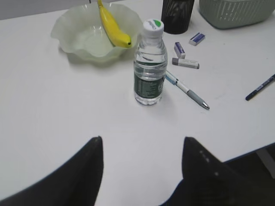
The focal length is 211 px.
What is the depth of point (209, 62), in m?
0.505
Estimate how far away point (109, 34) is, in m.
0.522
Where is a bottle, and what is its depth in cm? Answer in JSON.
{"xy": [149, 69], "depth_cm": 34.2}
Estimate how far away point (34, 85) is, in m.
0.454
